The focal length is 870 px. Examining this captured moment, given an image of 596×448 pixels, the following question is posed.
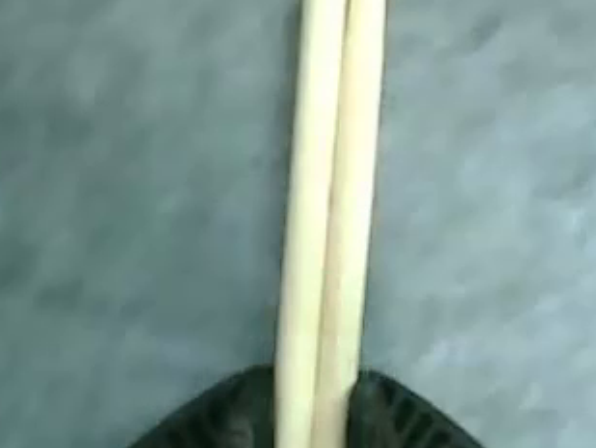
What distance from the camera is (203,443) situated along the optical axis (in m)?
0.111

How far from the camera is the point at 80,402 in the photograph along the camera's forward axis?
5.57 inches

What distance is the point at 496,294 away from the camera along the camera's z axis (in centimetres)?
13.2

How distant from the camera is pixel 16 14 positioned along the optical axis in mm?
138

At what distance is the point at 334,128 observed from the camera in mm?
134

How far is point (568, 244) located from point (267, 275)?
4.7 cm

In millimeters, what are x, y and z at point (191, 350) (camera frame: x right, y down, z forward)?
(-17, 20, 139)

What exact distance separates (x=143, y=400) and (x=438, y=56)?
0.071m

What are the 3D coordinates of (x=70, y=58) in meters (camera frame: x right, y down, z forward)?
(-0.035, -0.025, 0.137)

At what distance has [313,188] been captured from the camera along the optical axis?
0.133m

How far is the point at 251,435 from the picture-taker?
0.376 ft

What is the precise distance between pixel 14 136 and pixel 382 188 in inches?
2.27

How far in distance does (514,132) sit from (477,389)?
4.0 centimetres

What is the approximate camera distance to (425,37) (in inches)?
5.15

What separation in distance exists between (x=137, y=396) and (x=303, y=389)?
0.028 metres

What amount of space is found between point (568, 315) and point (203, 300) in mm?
57

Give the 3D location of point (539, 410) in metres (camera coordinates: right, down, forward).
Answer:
(0.037, 0.029, 0.132)

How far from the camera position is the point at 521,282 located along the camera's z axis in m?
0.131
